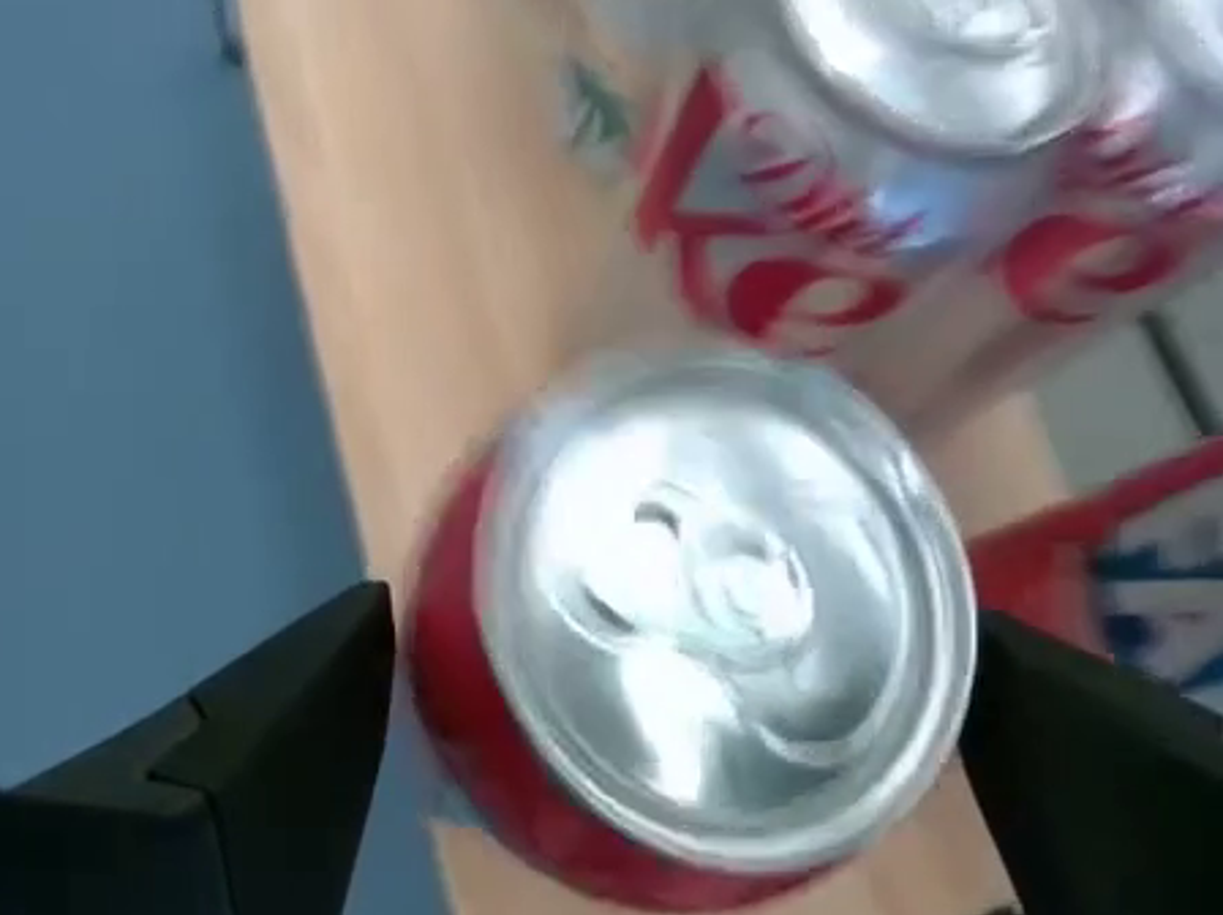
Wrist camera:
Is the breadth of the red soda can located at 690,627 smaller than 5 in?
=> yes
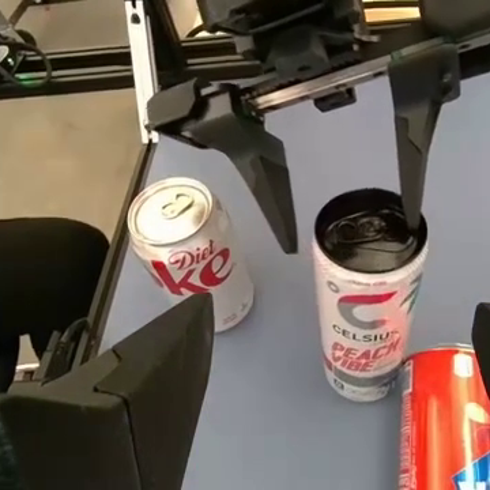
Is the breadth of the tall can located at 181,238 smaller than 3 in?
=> yes
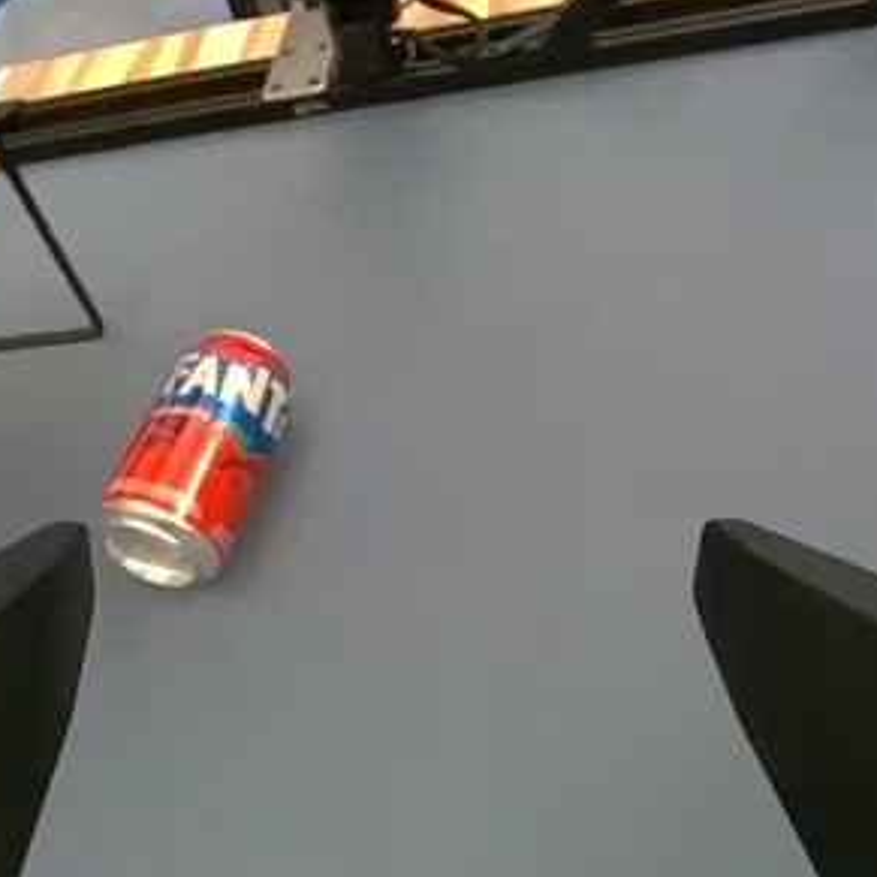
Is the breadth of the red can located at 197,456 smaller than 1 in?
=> no
